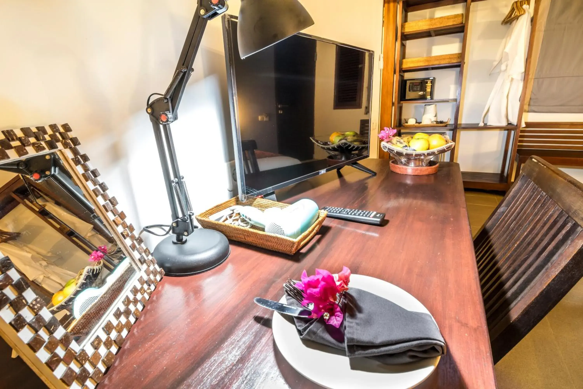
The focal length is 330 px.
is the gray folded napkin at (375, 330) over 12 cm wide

No.

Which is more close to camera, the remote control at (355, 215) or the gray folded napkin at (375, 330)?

The gray folded napkin.

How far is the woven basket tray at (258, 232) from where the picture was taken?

About 68.2 cm.

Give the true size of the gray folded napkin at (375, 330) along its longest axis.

About 19.7 cm.

